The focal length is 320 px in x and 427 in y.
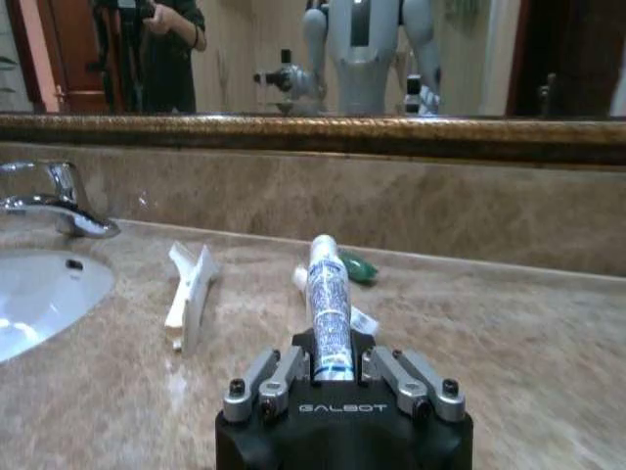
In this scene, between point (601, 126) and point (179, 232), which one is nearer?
point (601, 126)

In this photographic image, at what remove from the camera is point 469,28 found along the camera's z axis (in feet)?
7.921

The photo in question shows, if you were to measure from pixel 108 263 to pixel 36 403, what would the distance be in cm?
29.4

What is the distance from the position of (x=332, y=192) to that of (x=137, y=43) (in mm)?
1407

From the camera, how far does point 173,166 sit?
65.9 cm

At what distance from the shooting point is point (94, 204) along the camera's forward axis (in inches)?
29.16

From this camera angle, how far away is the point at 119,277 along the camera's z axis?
522 mm

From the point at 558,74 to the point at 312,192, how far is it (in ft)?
4.252

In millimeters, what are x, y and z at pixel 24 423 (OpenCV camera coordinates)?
(-279, 130, 301)

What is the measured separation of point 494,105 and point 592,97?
63.0cm

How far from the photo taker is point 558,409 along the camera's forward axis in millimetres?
304

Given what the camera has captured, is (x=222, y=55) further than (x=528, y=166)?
Yes

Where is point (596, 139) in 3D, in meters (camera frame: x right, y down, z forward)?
(0.394, -0.109, 0.445)

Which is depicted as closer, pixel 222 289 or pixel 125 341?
pixel 125 341

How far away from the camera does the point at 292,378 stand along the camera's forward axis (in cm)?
15.4

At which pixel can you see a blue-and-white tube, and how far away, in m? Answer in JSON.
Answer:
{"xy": [327, 303], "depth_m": 0.220}

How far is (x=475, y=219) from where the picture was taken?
52.6 centimetres

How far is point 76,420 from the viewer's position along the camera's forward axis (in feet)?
0.988
